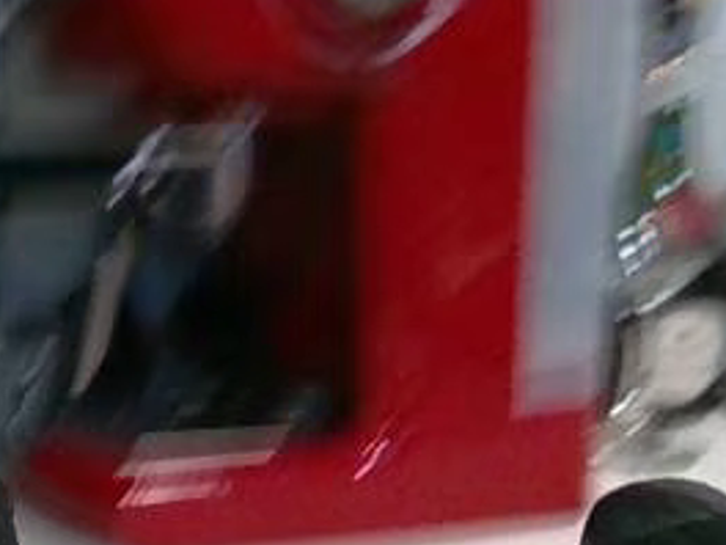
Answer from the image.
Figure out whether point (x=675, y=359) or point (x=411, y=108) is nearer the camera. Point (x=411, y=108).
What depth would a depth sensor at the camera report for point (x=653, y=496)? 98 millimeters.
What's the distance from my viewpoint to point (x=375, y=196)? 418 millimeters.
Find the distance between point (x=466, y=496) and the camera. 450 millimeters.
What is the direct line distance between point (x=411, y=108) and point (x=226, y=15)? 77 millimeters.
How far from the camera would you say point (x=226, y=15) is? 381 millimeters.
